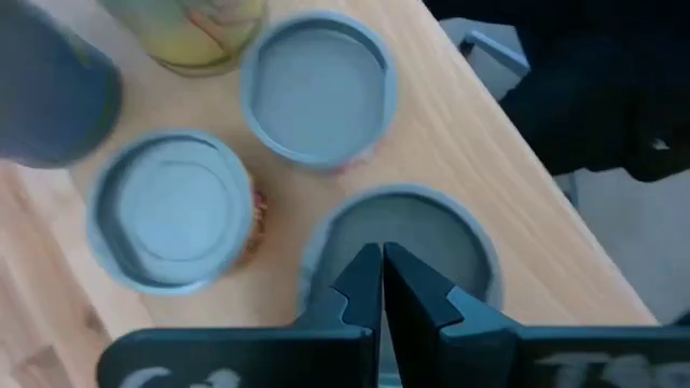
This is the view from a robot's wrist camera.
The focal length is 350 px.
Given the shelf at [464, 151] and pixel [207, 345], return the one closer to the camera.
pixel [207, 345]
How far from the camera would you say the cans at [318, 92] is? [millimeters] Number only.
147
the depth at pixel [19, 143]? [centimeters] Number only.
13.4
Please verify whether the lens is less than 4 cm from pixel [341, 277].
no
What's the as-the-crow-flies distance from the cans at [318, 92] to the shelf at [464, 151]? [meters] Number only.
0.074
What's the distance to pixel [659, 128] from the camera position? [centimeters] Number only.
46.7
